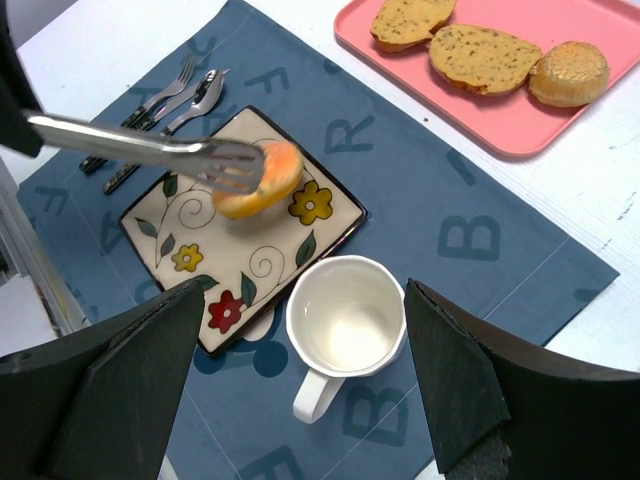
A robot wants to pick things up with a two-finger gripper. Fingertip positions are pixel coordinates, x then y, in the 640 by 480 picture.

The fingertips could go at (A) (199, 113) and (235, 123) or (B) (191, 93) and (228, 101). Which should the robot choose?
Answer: B

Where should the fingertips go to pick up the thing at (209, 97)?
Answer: [[192, 93], [228, 99]]

